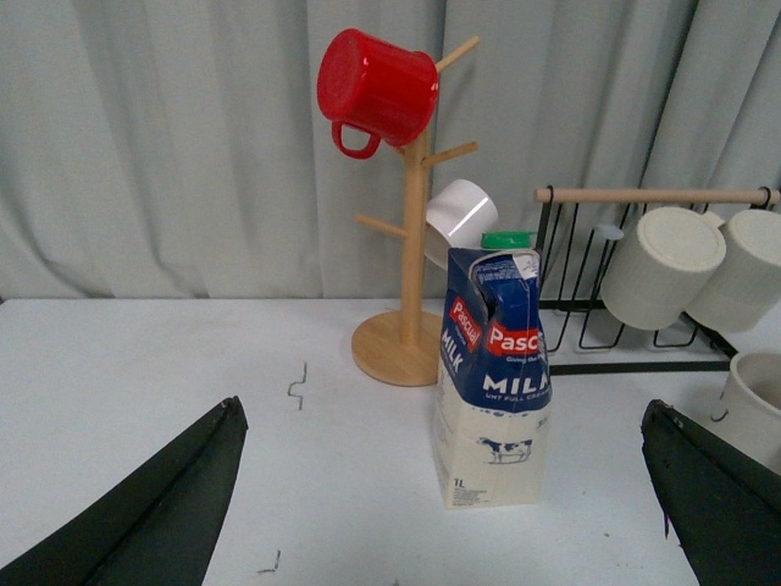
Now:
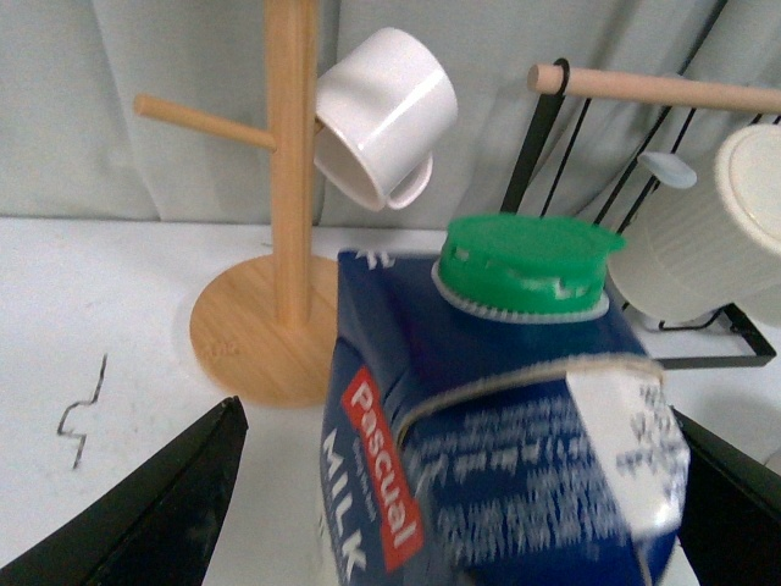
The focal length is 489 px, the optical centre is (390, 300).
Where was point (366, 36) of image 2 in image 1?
[447, 184]
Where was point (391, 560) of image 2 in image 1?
[472, 347]
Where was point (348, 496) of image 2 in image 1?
[454, 345]
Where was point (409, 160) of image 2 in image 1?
[473, 241]
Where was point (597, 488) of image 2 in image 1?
[516, 272]
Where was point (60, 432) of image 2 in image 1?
[289, 394]
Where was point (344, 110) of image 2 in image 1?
[440, 218]
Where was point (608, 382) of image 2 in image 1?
[521, 255]
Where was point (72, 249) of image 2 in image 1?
[277, 313]
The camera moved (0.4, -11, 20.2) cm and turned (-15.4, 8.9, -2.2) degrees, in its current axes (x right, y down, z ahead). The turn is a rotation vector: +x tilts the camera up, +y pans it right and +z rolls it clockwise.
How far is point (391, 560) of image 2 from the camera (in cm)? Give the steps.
In image 1: (472, 347)
Lens distortion: small
With the camera's turn undone = (472, 347) rotated by (15.4, -8.9, 2.2) degrees = (396, 216)
Shift in y = 216 - 560 = -344 px
Pixels from centre = 216 - 300 = -84 px
Depth = (focal length · move down - pixels from centre · move ahead) / shift = (489 · (-11) - (-84) · 20.2) / (-344) = (-5379 - (-1696.8)) / (-344) = -3682.2 / (-344) = 10.7 cm
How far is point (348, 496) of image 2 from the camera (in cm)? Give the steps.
In image 1: (454, 345)
Lens distortion: small
With the camera's turn undone = (454, 345) rotated by (15.4, -8.9, 2.2) degrees = (378, 213)
Shift in y = 213 - 496 = -283 px
Pixels from centre = 213 - 300 = -87 px
Depth = (focal length · move down - pixels from centre · move ahead) / shift = (489 · (-11) - (-87) · 20.2) / (-283) = (-5379 - (-1757.4)) / (-283) = -3621.6 / (-283) = 12.8 cm
